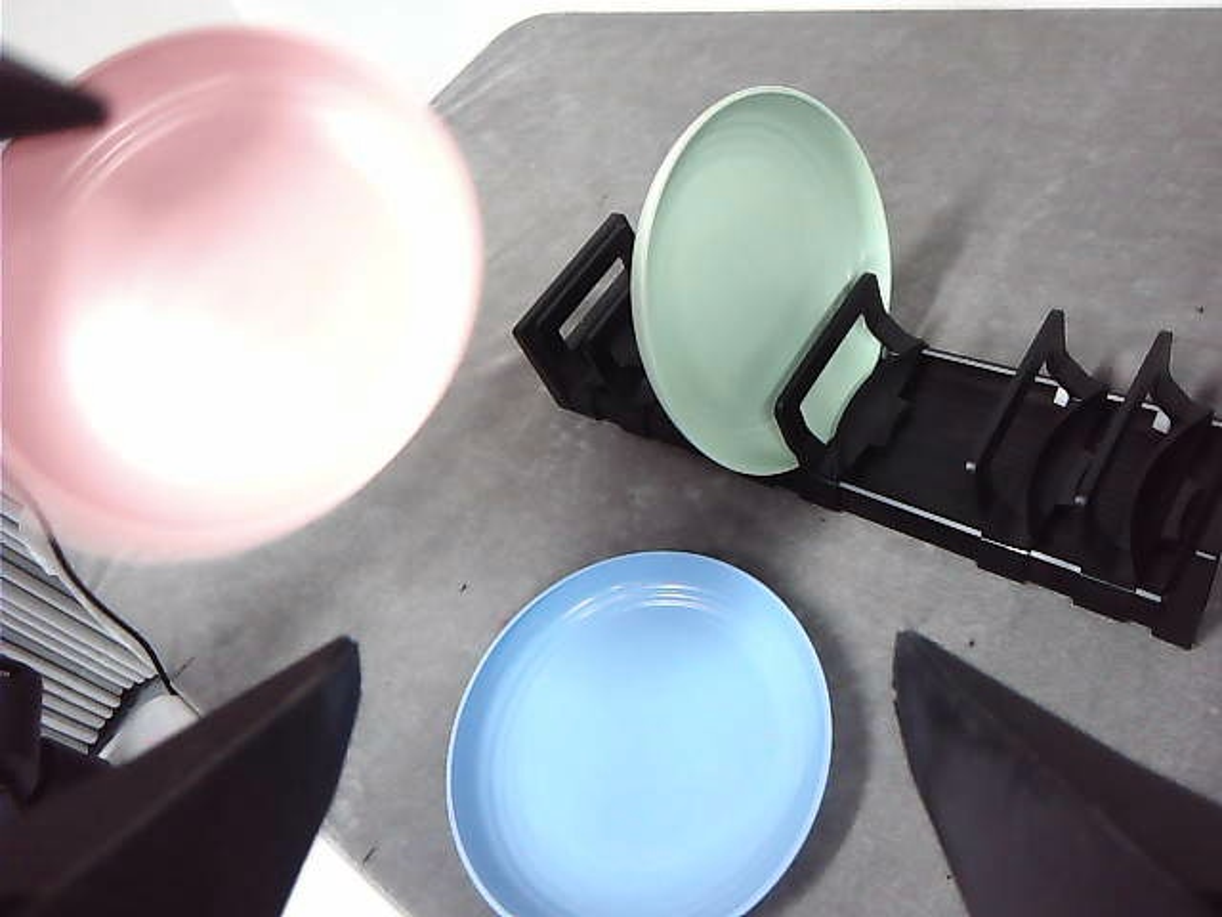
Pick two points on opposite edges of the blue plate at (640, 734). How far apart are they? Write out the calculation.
Physical span ≈ 19.2 cm
Edges: (451, 734), (831, 734)
Span in pixels = 831 − 451 = 380 px
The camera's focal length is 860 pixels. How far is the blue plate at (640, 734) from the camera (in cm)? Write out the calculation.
Depth = focal length × physical span ÷ span in pixels = 860 × 19.2 ÷ 380 = 43.5 cm
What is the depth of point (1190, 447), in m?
0.415
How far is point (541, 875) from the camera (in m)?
0.407
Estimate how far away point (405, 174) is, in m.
0.319
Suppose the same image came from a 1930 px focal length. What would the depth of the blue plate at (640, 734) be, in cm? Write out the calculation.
Depth = focal length × physical span ÷ span in pixels = 1930 × 19.2 ÷ 380 = 97.5 cm
